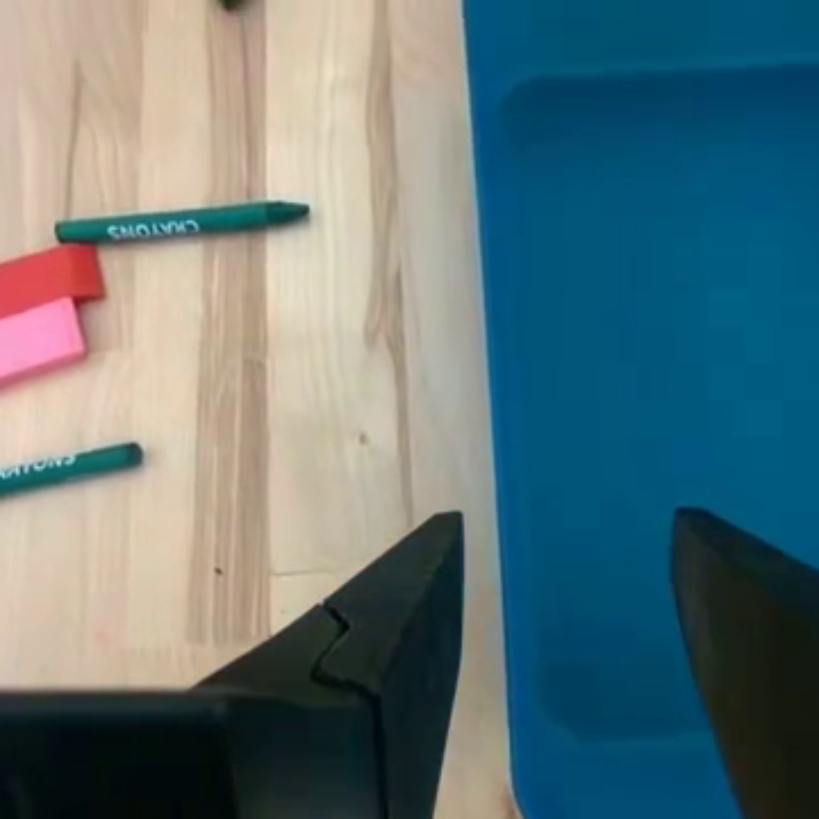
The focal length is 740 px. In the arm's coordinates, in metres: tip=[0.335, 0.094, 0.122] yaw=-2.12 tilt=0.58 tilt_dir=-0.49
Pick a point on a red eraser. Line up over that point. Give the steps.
Red eraser: pixel (23, 287)
Going straight down, the gripper lands at: (545, 560)
Error right in the picture: about -0.176 m
Error up in the picture: about 0.090 m
Picture right, in the arm's axes = (cos(yaw), sin(yaw)) = (cos(-2.12), sin(-2.12)) = (-0.522, -0.853)
Picture up, in the arm's axes = (-sin(yaw), cos(yaw)) = (0.853, -0.522)
Move = error right * picture right + error up * picture up = -0.176 * (-0.522, -0.853) + 0.090 * (0.853, -0.522) = (0.169, 0.103) m
New position = tip + move = (0.335, 0.094) + (0.169, 0.103) = (0.504, 0.197) m
Length of the move = sqrt(0.169^2 + 0.103^2) = 0.198 m
Lined up already (within 0.02 m)? 0.198 >= 0.02, so no
